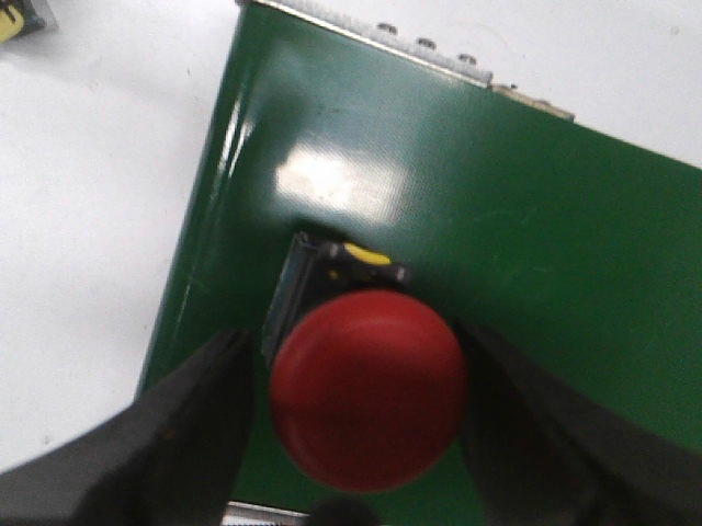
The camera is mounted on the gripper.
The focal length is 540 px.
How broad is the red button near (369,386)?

Approx. 3.9 centimeters.

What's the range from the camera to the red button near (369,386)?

Approx. 10.5 centimeters.

